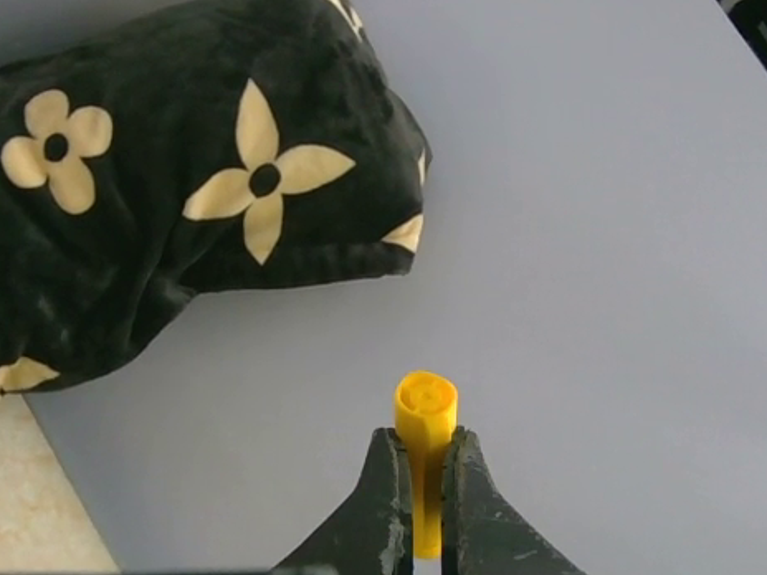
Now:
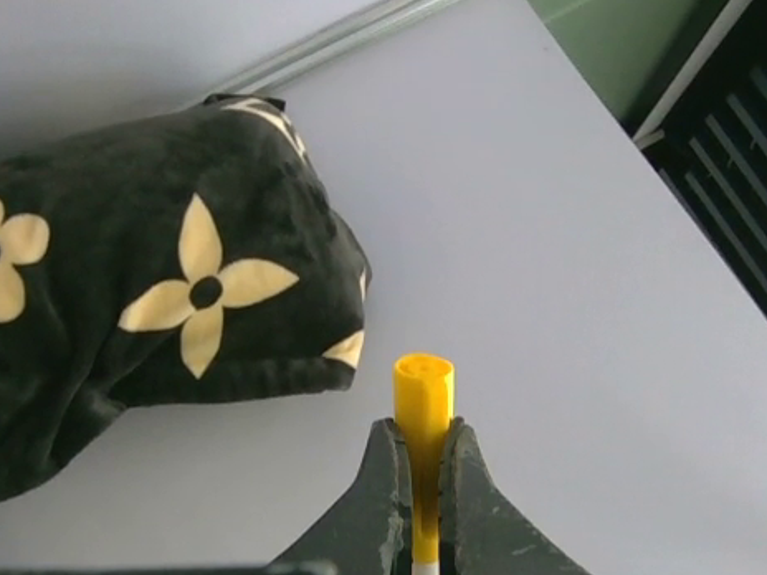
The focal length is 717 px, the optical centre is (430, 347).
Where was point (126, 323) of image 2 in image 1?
[190, 212]
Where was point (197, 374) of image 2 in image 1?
[260, 260]
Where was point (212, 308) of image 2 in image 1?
[271, 195]
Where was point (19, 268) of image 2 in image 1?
[86, 161]
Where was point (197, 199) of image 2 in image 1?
[251, 84]
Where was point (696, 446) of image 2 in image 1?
[764, 331]
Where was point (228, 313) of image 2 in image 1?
[288, 200]
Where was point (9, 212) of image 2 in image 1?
[73, 105]
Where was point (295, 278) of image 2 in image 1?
[351, 163]
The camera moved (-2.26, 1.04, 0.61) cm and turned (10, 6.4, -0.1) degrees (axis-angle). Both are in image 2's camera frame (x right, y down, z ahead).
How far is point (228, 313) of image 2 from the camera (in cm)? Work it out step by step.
Match in image 1: (288, 200)
Lens distortion: small
With the camera's turn undone = (288, 200) rotated by (-10, -6.4, 0.1) degrees = (206, 325)
Disparity in x = 206 - 228 = -22 px
Pixels from centre = 206 - 430 = -224 px
Depth = (focal length × move right - pixels from centre × move ahead) / disparity = (717 × (-2.26) - (-224) × 0.61) / (-22) = (-1620.42 - (-136.64)) / (-22) = -1483.78 / (-22) = 67.4 cm
